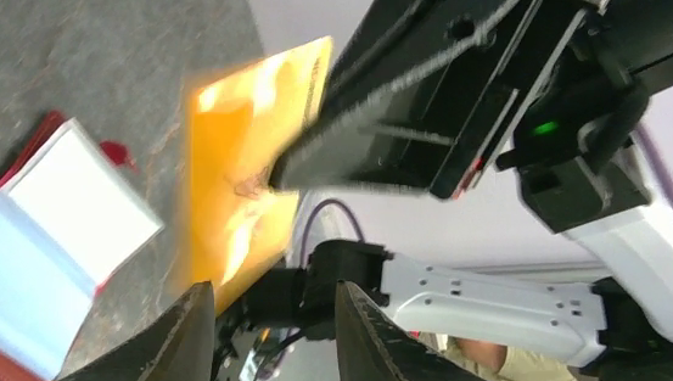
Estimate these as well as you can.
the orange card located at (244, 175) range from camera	0.156 m
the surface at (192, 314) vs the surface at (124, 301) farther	the surface at (124, 301)
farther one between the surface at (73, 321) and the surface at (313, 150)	the surface at (73, 321)
